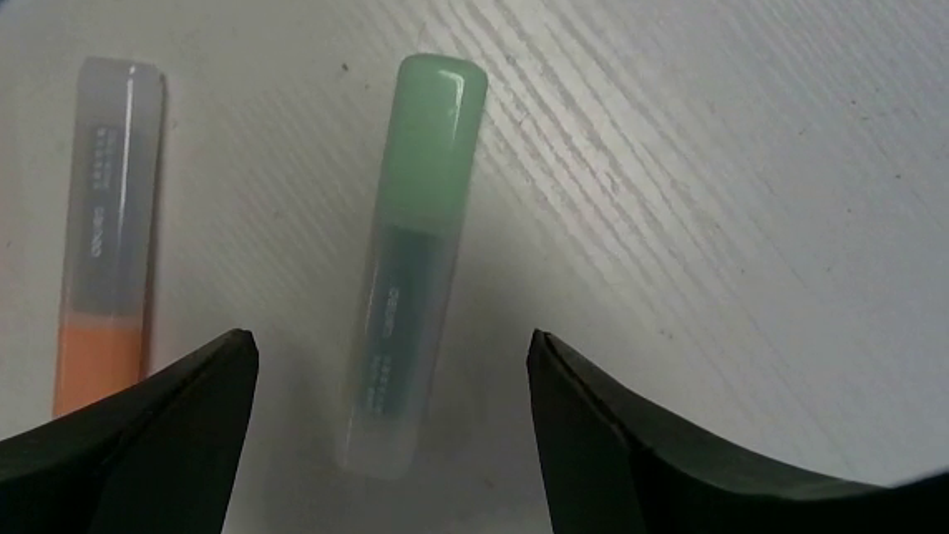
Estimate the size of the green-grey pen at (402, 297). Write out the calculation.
Physical size ≈ 12.0 cm
Edge pixels: (370, 477), (447, 56)
Size in pixels = √((447 − 370)² + (477 − 56)²) = 428 px
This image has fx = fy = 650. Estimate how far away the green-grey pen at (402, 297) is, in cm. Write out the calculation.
Distance = focal length × physical size ÷ size in pixels = 650 × 12.0 ÷ 428 = 18.2 cm
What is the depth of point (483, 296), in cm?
19.1
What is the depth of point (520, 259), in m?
0.19
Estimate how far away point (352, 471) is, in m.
0.19
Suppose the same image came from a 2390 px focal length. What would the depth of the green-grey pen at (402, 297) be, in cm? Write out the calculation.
Distance = focal length × physical size ÷ size in pixels = 2390 × 12.0 ÷ 428 = 67.0 cm
